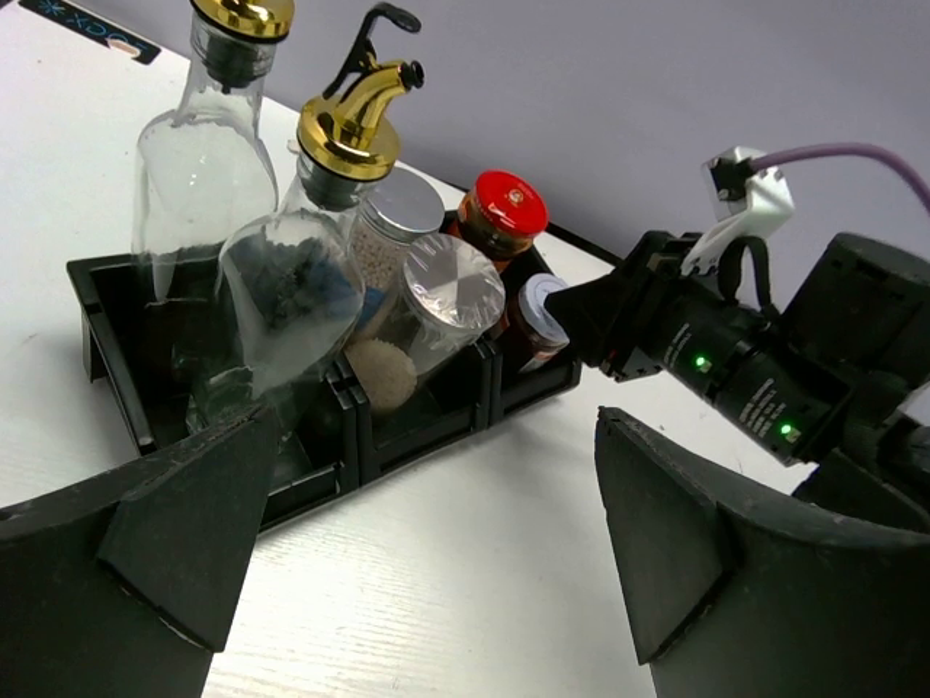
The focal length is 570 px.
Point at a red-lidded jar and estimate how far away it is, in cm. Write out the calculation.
Position in the image: (502, 217)
Endpoints: (468, 192), (532, 242)
Size in pixels = sqrt((532 - 468)^2 + (242 - 192)^2) = 81 px
Physical size: about 6.2 cm
Depth = focal length * physical size / size in pixels = 570 * 6.2 / 81 = 43.6 cm
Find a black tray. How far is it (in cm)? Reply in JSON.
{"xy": [340, 450], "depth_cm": 35.8}
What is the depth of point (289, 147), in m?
0.561
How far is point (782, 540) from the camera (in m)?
0.063
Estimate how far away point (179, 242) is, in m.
0.265
